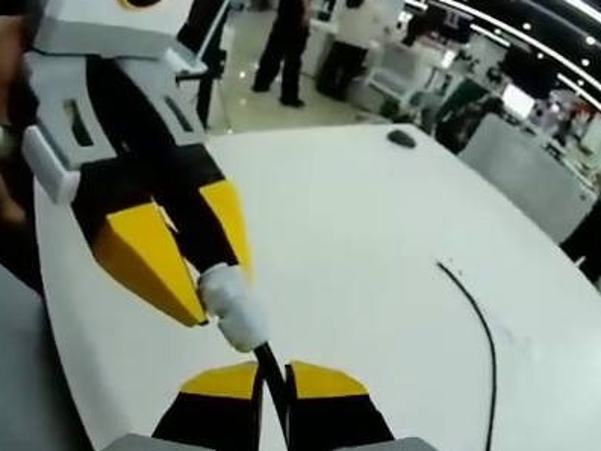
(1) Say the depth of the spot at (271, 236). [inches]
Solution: 18.3 inches
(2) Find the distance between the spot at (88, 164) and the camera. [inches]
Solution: 3.5 inches
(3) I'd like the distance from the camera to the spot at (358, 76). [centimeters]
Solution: 329.5 centimeters
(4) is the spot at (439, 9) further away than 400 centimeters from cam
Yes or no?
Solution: no
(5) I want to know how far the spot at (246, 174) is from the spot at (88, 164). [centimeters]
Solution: 47.5 centimeters
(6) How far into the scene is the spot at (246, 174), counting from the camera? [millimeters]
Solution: 558 millimeters
